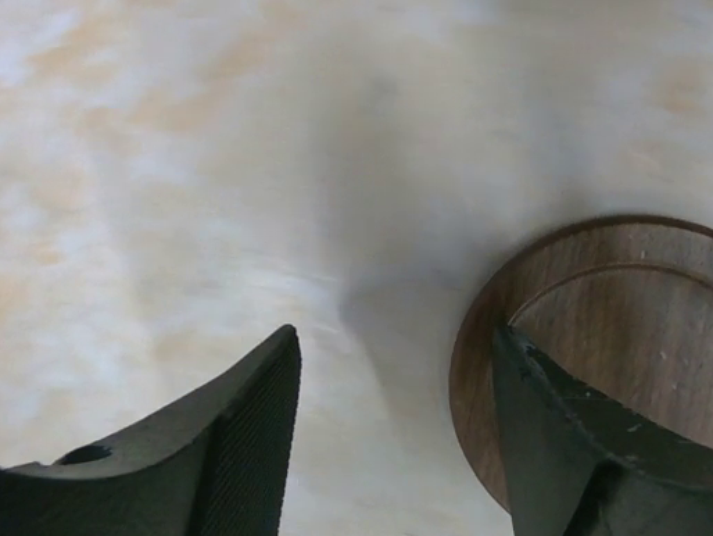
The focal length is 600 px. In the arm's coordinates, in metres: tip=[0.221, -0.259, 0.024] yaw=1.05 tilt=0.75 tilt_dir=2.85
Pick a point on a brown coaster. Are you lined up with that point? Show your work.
Brown coaster: at (660, 311)
Going straight down, the gripper lands at: (406, 327)
Offset right in the image ≈ 0.064 m
Offset up in the image ≈ 0.009 m
Image right, in the arm's axes = (cos(yaw), sin(yaw)) = (cos(1.05), sin(1.05)) = (0.498, 0.867)
Image up, in the arm's axes = (-sin(yaw), cos(yaw)) = (-0.867, 0.498)
Move = offset right × image right + offset up × image up = 0.064 × (0.498, 0.867) + 0.009 × (-0.867, 0.498) = (0.024, 0.060) m
Target = tip + move = (0.221, -0.259) + (0.024, 0.060) = (0.245, -0.199) m
Length of the move = √(0.024² + 0.060²) = 0.065 m
Lined up (within 0.02 m)? 0.065 ≥ 0.02, so no
